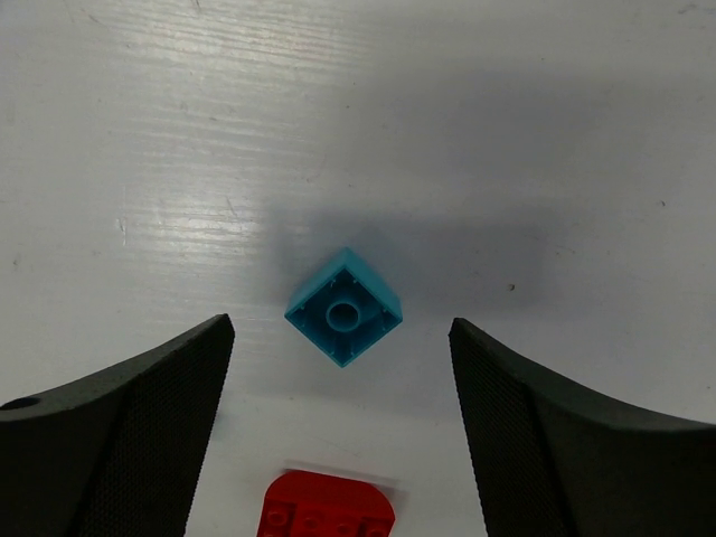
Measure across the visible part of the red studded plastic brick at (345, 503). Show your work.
Actual span ≈ 6.1 cm
Edges: (263, 503), (391, 503)
Span in pixels = 391 - 263 = 128 px
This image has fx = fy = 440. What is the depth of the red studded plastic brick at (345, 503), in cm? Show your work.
Distance = focal length * actual span / span in pixels = 440 * 6.1 / 128 = 21.0 cm
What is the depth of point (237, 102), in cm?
15.4
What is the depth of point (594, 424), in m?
0.061
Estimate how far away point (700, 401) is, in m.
0.198
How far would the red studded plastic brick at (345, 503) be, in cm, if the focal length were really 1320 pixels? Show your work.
Distance = focal length * actual span / span in pixels = 1320 * 6.1 / 128 = 62.9 cm
